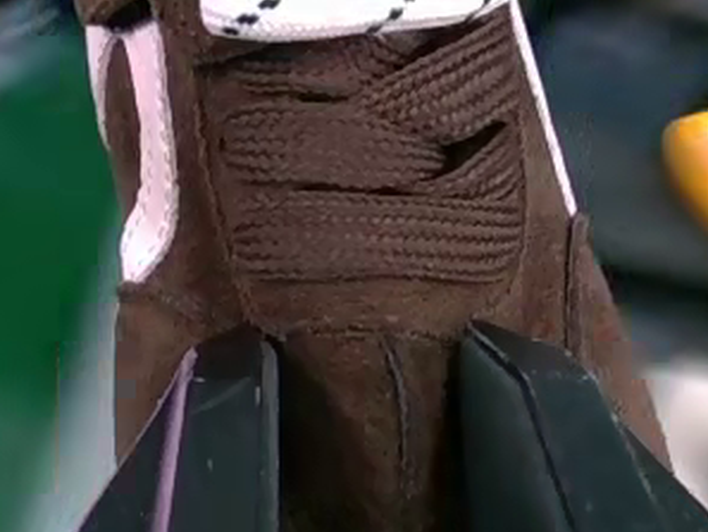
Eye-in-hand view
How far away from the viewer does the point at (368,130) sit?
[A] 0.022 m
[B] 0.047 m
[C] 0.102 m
C

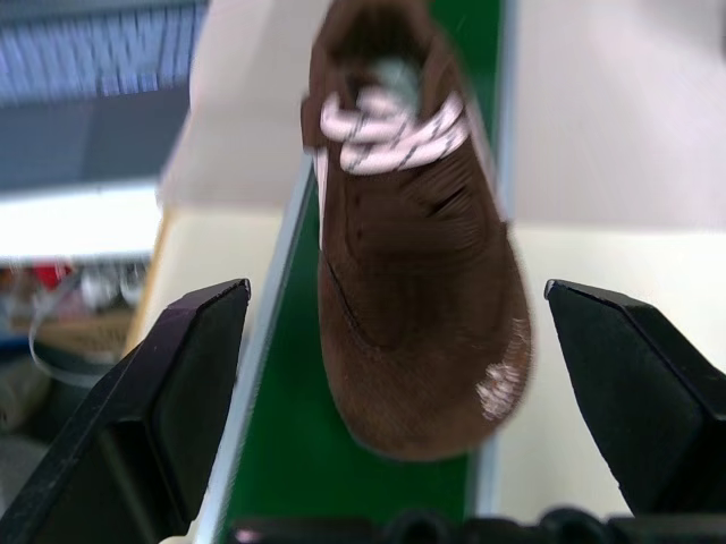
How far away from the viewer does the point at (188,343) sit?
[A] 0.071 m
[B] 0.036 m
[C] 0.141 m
A

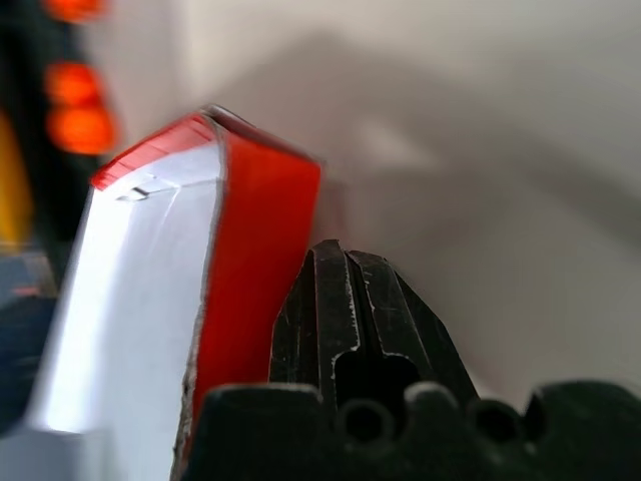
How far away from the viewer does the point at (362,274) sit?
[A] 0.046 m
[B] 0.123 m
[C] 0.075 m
C

